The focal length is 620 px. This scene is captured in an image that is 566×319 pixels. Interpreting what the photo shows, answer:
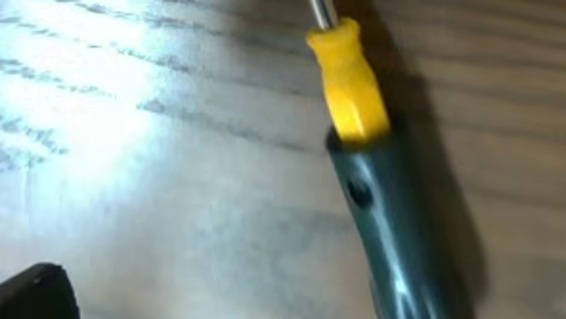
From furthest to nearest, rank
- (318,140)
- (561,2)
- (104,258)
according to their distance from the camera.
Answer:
(104,258)
(318,140)
(561,2)

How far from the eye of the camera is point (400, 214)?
0.438ft

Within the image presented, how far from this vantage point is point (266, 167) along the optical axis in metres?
0.15

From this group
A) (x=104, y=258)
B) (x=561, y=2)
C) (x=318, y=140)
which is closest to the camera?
(x=561, y=2)

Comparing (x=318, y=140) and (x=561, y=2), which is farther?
(x=318, y=140)

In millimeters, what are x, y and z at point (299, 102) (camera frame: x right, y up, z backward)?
(4, 13, -137)

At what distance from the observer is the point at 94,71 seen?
0.14m

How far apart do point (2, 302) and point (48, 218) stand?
0.266ft

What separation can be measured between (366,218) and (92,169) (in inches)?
2.59

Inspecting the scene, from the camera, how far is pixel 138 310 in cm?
17.6

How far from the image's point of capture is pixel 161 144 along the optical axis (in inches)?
5.75

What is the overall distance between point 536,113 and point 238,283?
8.7 cm

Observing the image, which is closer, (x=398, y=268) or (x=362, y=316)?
(x=398, y=268)

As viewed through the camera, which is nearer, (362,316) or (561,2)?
(561,2)

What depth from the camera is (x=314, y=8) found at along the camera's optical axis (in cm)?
11.9

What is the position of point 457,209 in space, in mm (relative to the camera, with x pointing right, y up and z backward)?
(42, -12, -149)

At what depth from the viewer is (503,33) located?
4.88 inches

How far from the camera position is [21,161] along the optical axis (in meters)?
0.15

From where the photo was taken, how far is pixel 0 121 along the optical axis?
14.6 centimetres

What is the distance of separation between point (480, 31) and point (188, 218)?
0.272 feet

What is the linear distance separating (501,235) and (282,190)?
0.182ft

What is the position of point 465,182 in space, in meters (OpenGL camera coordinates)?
(0.043, -0.005, -0.145)

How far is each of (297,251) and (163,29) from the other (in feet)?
0.21
